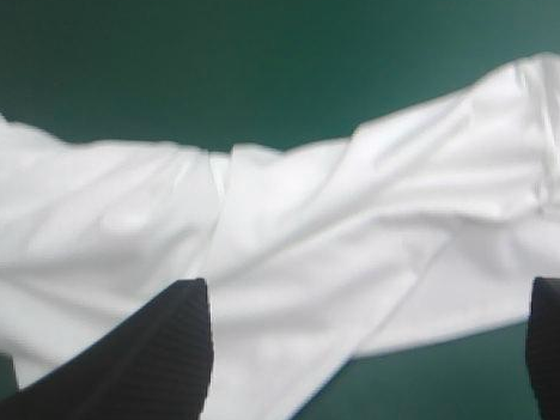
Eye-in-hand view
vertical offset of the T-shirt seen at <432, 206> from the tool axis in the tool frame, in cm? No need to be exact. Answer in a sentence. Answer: Shift 7cm down.
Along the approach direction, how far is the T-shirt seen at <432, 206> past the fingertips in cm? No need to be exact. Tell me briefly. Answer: Close to 21cm.
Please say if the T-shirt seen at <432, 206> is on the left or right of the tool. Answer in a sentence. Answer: Pretty sure it's right.
